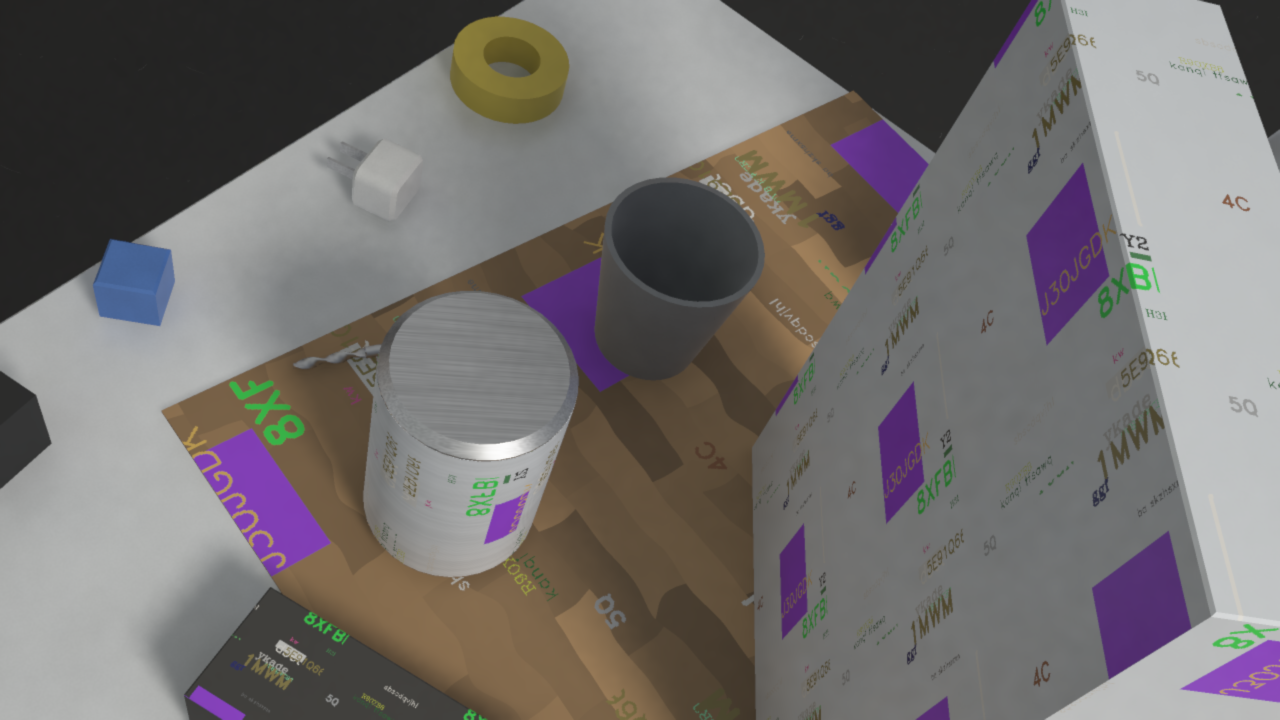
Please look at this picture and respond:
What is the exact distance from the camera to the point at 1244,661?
0.835 ft

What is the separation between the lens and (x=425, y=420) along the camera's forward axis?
42.3 centimetres

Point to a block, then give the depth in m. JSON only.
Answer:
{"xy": [134, 282], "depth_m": 0.525}

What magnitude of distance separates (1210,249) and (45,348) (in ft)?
1.51

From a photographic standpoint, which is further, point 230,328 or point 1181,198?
point 230,328

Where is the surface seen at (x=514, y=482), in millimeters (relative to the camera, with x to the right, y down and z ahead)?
(-46, 45, 447)

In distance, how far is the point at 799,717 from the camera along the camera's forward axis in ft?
1.49

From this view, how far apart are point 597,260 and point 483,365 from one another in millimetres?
194

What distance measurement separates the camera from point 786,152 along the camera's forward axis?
0.70 meters

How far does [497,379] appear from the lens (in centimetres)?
43.9

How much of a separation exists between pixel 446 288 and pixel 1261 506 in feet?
1.35

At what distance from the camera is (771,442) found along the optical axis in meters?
0.55

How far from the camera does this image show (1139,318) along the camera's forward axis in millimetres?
278

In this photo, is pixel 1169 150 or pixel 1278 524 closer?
pixel 1278 524

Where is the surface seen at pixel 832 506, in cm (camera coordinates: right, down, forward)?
(7.3, 5.6, 45.8)

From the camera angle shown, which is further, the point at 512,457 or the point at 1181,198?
the point at 512,457

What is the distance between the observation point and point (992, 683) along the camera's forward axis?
316 millimetres

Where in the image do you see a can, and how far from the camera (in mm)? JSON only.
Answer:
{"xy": [465, 430], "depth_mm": 424}

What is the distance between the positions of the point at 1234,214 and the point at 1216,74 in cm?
5.5
